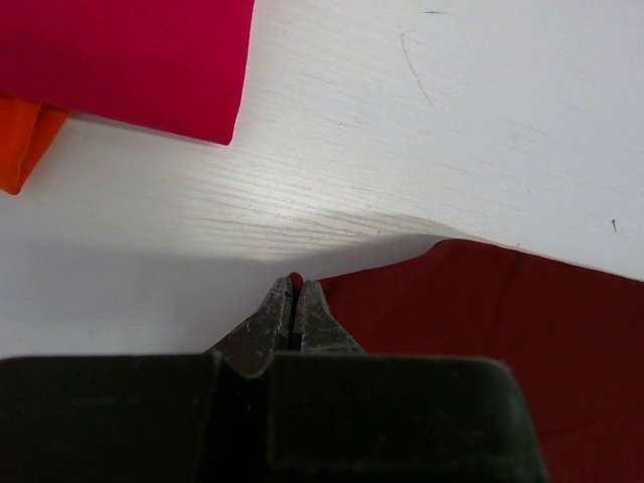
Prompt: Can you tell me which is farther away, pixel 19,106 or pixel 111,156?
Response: Pixel 111,156, I'd say.

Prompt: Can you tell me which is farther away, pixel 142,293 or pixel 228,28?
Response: Pixel 142,293, I'd say.

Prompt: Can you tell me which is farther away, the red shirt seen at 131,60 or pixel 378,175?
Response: Pixel 378,175, I'd say.

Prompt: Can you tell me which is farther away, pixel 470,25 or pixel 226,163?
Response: Pixel 470,25, I'd say.

